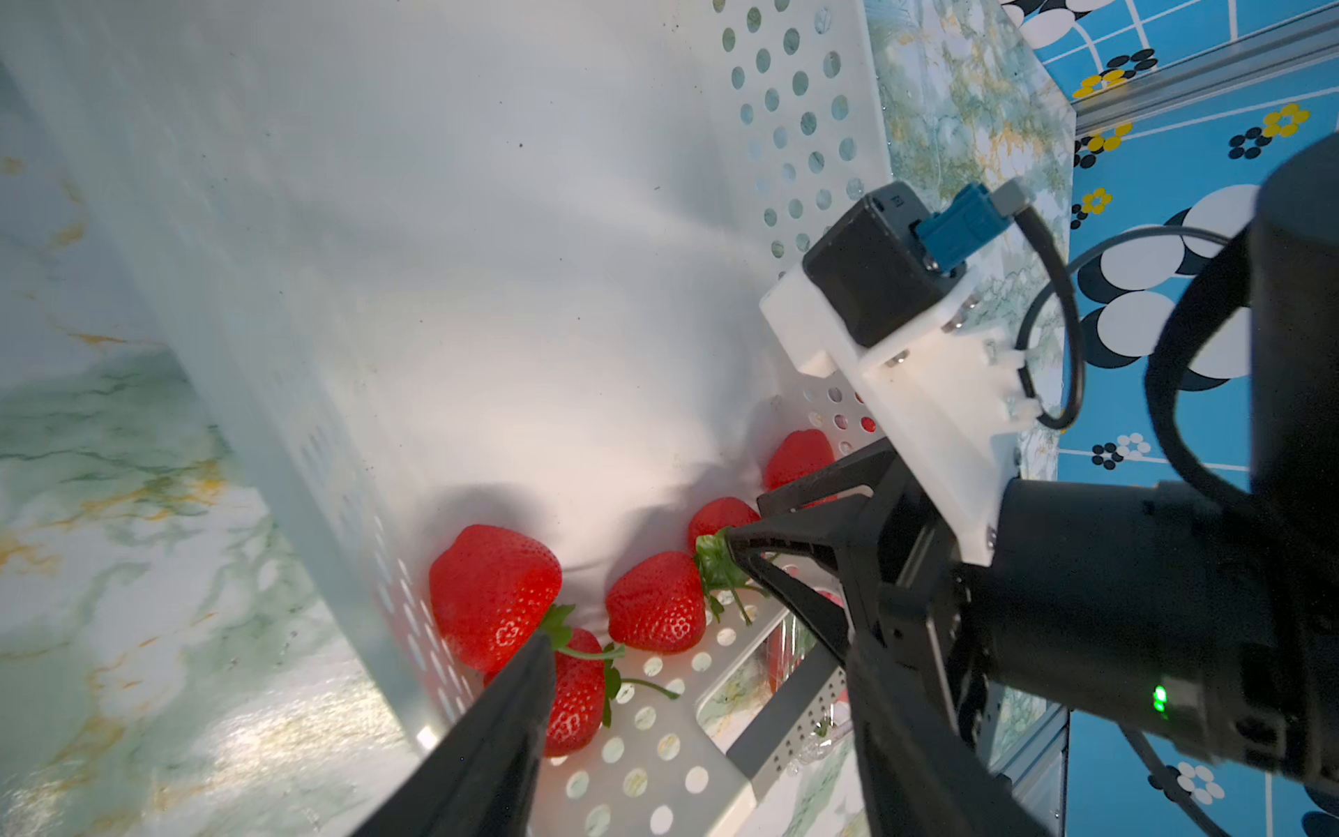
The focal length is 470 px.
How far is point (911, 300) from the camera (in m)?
0.12
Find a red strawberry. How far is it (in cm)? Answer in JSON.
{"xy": [653, 602], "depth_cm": 19.3}
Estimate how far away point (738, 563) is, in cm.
20.8
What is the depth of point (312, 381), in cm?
14.7
